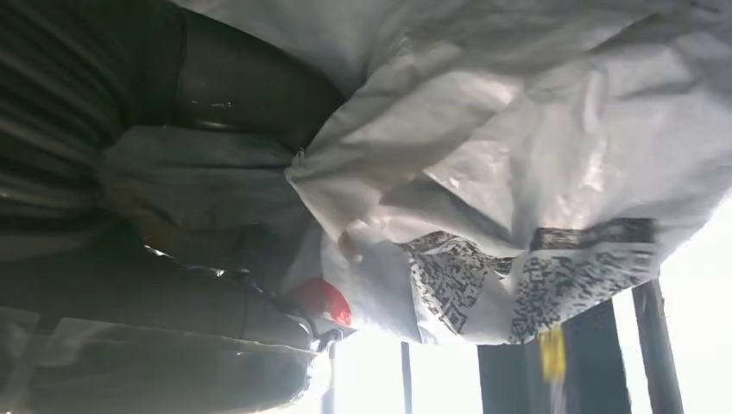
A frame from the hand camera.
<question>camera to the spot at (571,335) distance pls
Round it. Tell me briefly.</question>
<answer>The depth is 38 cm.</answer>
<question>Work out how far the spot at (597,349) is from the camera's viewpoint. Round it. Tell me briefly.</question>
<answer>The depth is 38 cm.</answer>
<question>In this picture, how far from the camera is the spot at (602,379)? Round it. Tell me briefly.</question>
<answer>37 cm, roughly.</answer>
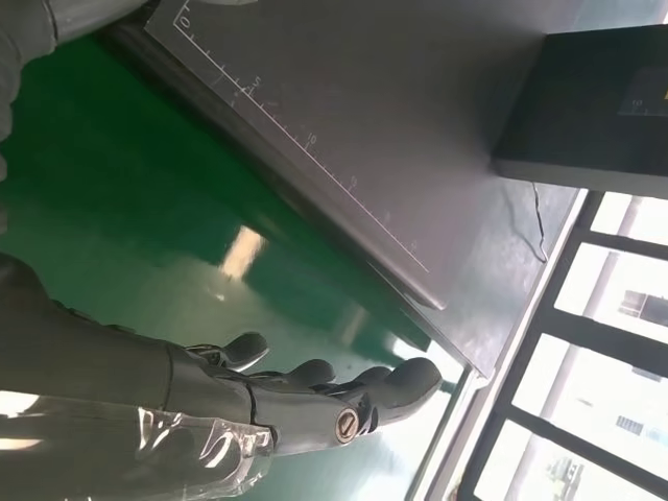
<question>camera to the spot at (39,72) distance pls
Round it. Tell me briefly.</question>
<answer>The depth is 18 cm.</answer>
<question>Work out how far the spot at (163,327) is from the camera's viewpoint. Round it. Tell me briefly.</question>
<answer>The depth is 26 cm.</answer>
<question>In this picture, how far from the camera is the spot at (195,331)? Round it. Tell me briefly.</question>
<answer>28 cm, roughly.</answer>
